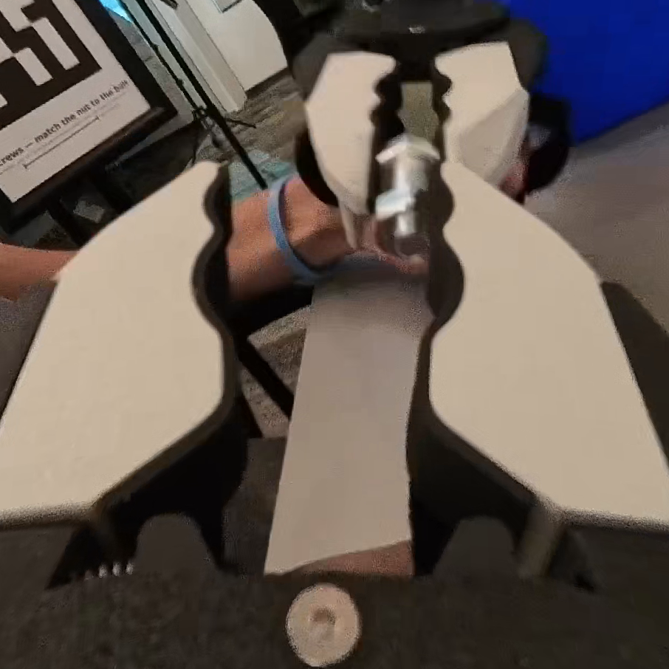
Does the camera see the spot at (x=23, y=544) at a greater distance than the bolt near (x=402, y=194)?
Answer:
No
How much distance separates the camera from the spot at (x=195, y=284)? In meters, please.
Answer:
0.091 m
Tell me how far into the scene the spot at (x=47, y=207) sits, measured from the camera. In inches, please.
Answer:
24.2 in
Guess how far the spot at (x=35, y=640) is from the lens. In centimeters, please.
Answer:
5.4 cm
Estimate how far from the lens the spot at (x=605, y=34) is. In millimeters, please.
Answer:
299 mm
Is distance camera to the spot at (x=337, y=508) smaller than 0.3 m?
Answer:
Yes
